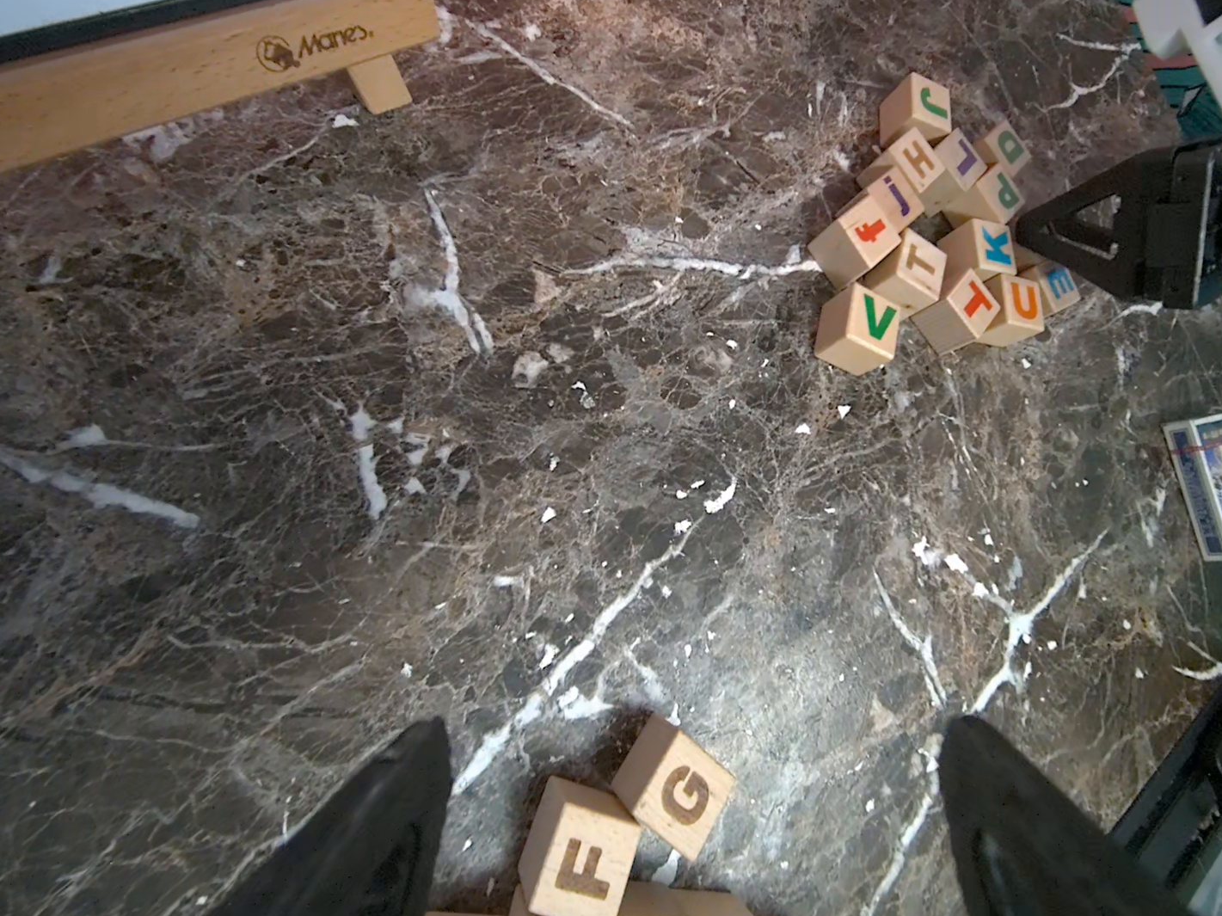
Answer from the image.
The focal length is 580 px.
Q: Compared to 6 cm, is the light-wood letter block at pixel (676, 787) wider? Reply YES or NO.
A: NO
